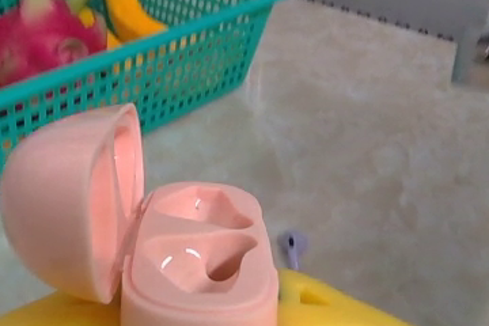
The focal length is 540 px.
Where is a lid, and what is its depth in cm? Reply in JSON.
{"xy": [72, 178], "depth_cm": 7.0}
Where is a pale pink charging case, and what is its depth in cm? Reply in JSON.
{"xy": [188, 253], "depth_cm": 7.8}
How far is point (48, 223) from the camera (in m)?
0.071
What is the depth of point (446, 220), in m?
0.368
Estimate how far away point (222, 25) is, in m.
0.427
